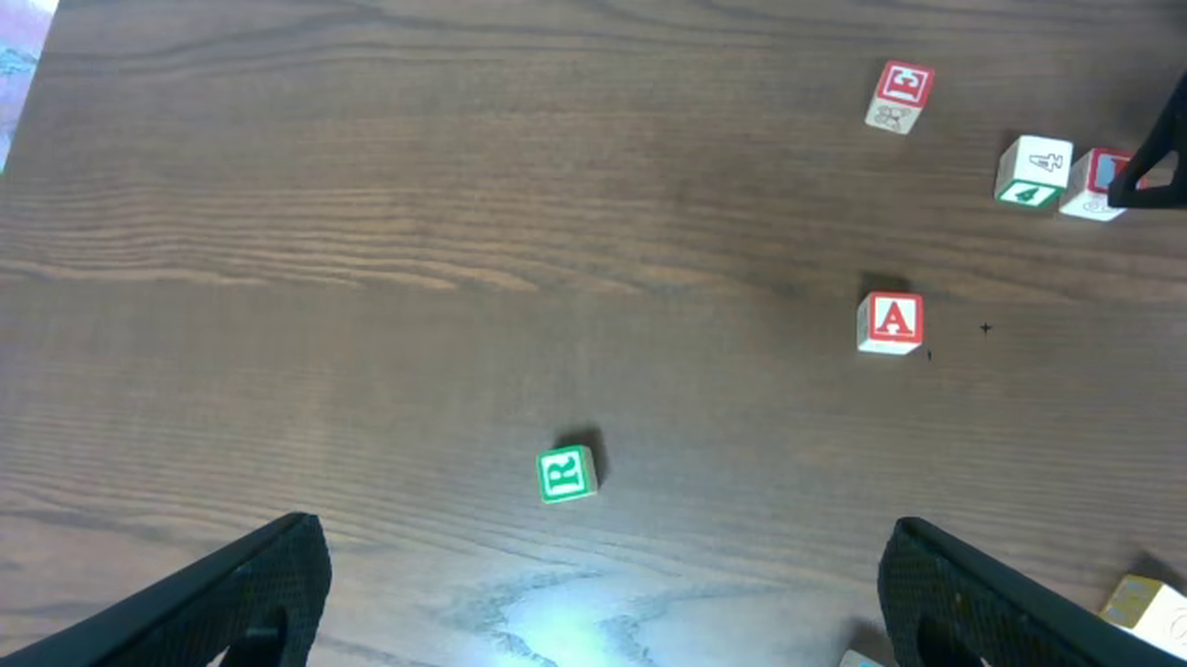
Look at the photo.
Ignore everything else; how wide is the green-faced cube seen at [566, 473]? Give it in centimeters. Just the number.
3.5
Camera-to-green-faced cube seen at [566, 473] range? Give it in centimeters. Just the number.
36.3
